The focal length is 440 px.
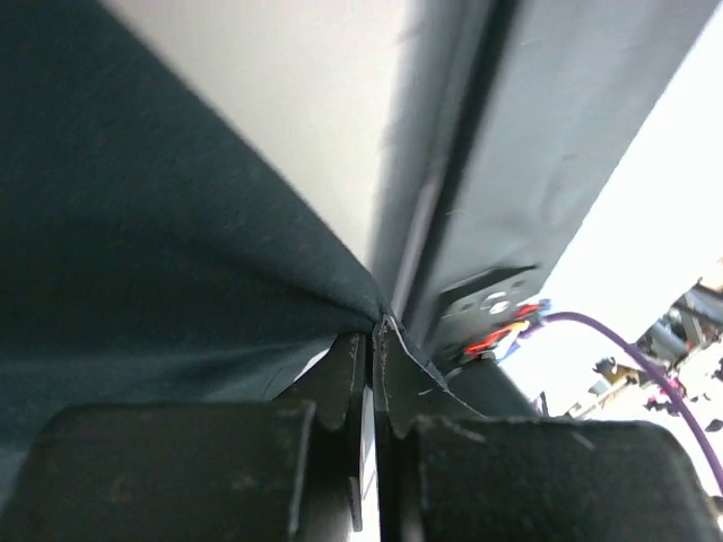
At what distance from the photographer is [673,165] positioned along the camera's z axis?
0.28 metres

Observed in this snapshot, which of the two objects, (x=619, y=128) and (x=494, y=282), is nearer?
(x=619, y=128)

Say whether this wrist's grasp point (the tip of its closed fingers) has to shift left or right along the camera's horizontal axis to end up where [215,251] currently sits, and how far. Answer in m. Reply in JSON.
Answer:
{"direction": "left", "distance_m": 0.047}

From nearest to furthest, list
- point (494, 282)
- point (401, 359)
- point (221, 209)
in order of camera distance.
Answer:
1. point (401, 359)
2. point (221, 209)
3. point (494, 282)

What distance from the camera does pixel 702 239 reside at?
48.1 cm

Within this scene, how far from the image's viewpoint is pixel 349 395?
3.30 inches

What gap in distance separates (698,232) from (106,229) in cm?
53.2

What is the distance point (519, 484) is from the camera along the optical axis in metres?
0.03

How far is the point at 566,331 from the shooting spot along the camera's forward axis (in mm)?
448

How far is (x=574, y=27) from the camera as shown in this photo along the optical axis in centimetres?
14.8

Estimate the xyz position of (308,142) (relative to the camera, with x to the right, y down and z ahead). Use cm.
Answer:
(-1.7, -3.7, 12.8)

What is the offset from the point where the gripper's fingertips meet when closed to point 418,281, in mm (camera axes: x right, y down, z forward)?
(25, -14, 72)

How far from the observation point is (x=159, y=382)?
0.15m

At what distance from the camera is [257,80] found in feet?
0.35

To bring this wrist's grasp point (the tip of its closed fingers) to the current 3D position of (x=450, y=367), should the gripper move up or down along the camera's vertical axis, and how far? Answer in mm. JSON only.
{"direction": "down", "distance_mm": 45}

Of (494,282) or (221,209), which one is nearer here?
(221,209)

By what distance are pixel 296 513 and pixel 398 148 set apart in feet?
0.43

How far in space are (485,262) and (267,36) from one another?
169 millimetres

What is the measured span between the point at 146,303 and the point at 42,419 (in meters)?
0.06

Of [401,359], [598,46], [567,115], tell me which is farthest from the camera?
[567,115]

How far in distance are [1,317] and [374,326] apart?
0.327ft

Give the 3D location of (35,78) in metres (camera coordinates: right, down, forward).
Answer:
(-0.066, -0.038, 0.086)

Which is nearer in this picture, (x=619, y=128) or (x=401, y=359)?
(x=401, y=359)

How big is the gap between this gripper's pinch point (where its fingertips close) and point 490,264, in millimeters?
117

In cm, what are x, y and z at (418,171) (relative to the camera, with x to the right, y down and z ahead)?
(1.9, -3.7, 16.4)

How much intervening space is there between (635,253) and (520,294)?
6.53 inches

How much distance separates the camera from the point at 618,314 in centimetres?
51.9
